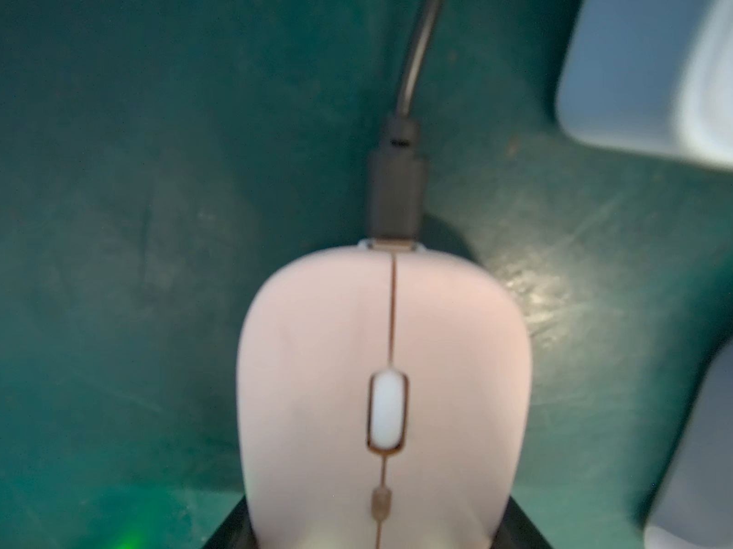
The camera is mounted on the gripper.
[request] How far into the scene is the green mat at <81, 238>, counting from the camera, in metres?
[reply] 0.064 m
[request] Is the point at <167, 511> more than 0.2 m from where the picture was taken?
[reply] no
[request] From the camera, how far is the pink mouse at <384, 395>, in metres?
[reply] 0.058 m
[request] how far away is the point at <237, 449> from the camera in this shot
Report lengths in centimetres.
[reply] 8.7 cm
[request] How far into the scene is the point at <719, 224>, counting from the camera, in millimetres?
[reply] 59 mm
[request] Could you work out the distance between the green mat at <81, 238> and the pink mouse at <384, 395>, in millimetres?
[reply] 67 mm
